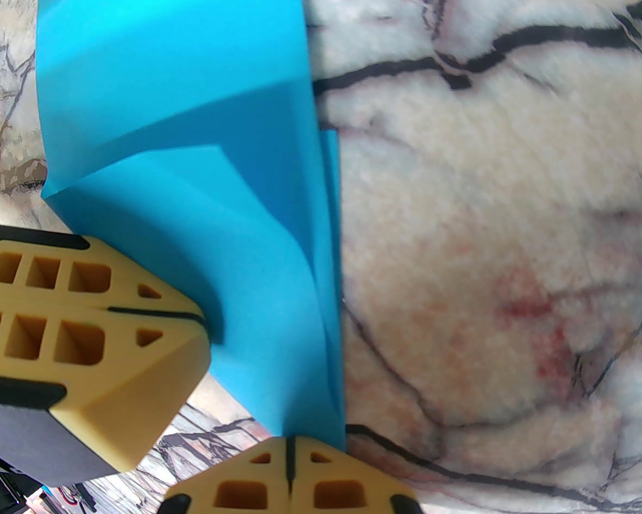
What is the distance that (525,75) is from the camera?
0.04m

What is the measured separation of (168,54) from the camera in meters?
0.07

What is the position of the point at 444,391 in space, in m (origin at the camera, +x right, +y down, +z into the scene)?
(0.026, 0.027, 0.068)

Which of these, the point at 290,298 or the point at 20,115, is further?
the point at 20,115

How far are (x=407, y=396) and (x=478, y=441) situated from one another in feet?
0.07

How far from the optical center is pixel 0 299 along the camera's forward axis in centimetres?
5.2

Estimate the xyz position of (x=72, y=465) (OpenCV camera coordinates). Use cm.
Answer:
(-5.4, 4.6, 5.5)

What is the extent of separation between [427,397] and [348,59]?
0.07 metres

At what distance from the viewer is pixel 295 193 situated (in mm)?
66

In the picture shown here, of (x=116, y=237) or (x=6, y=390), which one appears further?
(x=116, y=237)

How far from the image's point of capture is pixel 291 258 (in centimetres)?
7.0

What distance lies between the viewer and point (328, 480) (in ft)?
0.22

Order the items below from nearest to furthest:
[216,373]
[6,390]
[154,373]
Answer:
1. [6,390]
2. [154,373]
3. [216,373]

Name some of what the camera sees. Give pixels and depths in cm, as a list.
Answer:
- marble tabletop (495,204): 5.4 cm

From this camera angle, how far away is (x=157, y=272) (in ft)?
0.26

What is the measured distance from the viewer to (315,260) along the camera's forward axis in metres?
0.07

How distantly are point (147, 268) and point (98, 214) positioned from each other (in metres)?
0.02

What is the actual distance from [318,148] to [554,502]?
0.11 m
